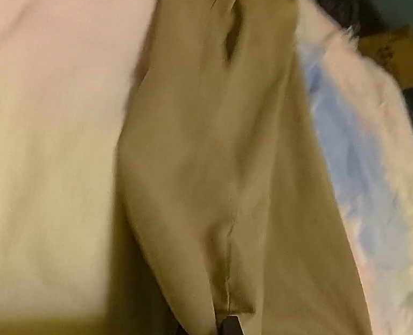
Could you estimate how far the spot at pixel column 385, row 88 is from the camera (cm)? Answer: 81.5 centimeters
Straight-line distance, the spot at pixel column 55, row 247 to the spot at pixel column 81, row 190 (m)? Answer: 0.030 meters
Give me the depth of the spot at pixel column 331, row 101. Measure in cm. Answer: 56.4 centimeters
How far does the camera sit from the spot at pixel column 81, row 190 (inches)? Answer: 7.1 inches
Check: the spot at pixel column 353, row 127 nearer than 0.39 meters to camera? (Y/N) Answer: N
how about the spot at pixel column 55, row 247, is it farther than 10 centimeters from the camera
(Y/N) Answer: Y
